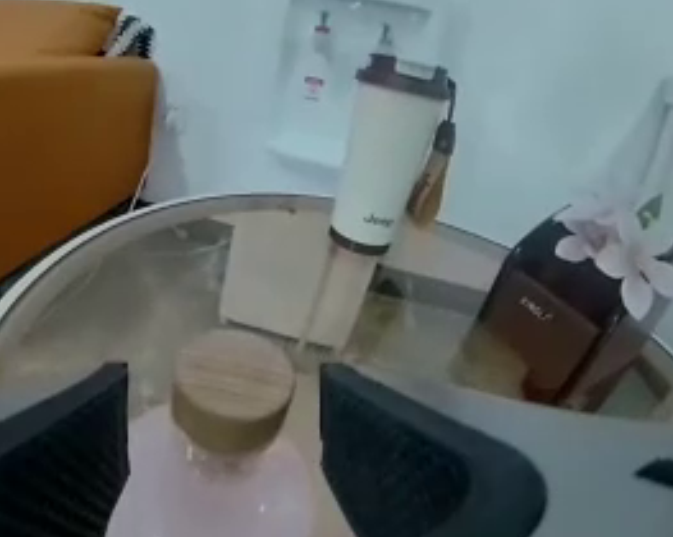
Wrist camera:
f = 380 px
Find the depth of the point at column 221, row 136. I need it in cm. A rough figure will do. Reply in plain English.

The distance from the camera to the point at column 221, row 136 is 98 centimetres.

Give me the range from the camera to the point at column 528, row 364. I need it in cm. A rough figure will do. Reply in plain English.

In this image, the depth of the point at column 528, row 364 is roughly 32 centimetres.

Could you tell me how far apart the point at column 441, row 118 and the point at column 139, row 108 really are (cm)? A rough figure will do. Reply in plain English.

Going straight from the point at column 441, row 118 to the point at column 139, row 108 covers 84 centimetres.

The point at column 538, row 177 — depth (cm)? A rough figure will do. Reply in plain English.

The point at column 538, row 177 has a depth from the camera of 103 centimetres.

